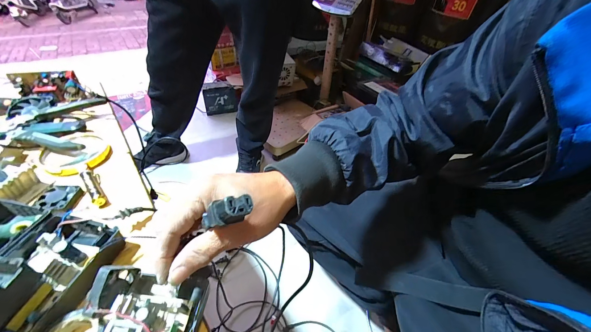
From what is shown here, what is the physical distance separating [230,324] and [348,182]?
635mm

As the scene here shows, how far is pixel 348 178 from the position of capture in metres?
0.287

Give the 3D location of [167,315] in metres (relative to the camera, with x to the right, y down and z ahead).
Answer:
(-0.116, 0.135, 0.227)

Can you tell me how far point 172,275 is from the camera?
214 millimetres

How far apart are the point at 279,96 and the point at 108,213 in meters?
1.206

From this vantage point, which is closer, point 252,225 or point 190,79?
point 252,225

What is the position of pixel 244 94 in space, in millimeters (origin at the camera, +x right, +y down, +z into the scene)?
(-169, -237, 826)

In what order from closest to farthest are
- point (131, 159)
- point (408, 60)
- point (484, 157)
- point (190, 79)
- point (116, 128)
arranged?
1. point (484, 157)
2. point (131, 159)
3. point (116, 128)
4. point (190, 79)
5. point (408, 60)

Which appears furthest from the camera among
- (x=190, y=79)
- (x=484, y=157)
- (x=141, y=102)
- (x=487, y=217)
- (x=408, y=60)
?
(x=141, y=102)

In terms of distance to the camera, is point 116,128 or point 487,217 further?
point 116,128

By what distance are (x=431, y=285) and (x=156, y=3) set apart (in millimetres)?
873

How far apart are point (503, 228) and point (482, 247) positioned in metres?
0.043

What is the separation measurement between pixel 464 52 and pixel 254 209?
27.1 cm

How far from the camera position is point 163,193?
1016 millimetres

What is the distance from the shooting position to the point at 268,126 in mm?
979

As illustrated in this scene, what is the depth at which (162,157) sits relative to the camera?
1.065 m

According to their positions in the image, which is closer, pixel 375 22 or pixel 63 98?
pixel 63 98

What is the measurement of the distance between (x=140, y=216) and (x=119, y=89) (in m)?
1.997

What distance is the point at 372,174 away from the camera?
303mm

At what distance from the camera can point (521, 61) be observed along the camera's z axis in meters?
0.205

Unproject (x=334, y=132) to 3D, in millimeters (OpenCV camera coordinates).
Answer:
(45, -38, 288)

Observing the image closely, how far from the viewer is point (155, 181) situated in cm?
101.9

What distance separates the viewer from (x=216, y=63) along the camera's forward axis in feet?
4.663
